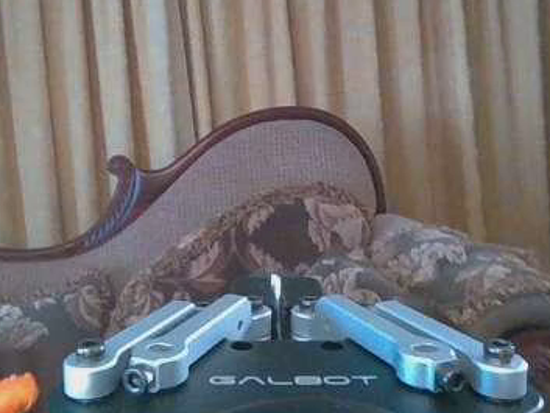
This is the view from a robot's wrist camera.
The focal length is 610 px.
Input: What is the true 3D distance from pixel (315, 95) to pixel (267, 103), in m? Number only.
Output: 0.20
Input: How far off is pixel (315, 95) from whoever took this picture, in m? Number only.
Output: 2.45
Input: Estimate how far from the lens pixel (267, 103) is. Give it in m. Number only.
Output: 2.41
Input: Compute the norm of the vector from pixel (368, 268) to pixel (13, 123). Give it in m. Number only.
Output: 1.64
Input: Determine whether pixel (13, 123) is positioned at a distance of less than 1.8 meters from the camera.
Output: No.
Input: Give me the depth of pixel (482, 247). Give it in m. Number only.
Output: 1.36
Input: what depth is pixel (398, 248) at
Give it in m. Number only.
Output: 1.55
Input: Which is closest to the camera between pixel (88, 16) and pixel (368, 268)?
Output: pixel (368, 268)
